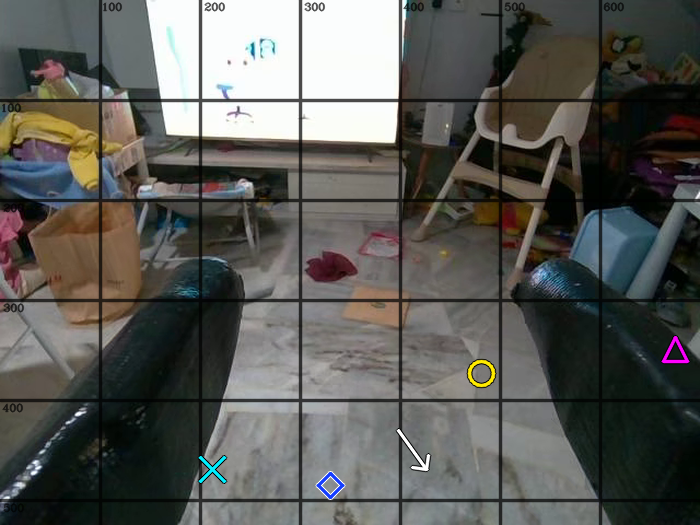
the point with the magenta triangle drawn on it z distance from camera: 6.7 centimetres
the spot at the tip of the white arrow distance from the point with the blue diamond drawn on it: 22.2 centimetres
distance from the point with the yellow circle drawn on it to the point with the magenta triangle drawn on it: 132.9 centimetres
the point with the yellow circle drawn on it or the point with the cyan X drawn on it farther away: the point with the yellow circle drawn on it
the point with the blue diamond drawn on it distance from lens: 97.9 centimetres
